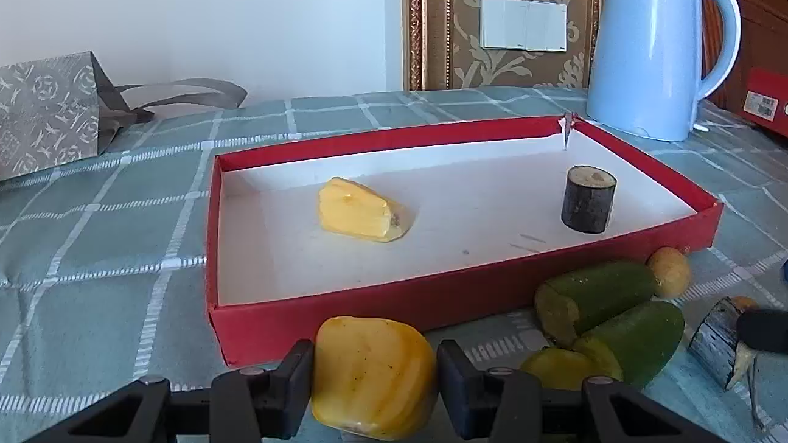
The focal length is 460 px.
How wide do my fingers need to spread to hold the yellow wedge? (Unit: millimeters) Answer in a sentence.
I'd say 31 mm.
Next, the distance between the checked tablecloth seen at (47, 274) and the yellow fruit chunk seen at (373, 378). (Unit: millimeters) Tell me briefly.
Just about 246 mm.
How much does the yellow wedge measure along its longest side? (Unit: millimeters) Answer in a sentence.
I'd say 52 mm.
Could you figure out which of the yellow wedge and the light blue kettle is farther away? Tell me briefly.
the light blue kettle
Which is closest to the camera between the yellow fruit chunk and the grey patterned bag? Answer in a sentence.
The yellow fruit chunk is in front.
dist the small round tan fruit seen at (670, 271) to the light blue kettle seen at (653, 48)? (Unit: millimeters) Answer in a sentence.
It comes to 384 mm.
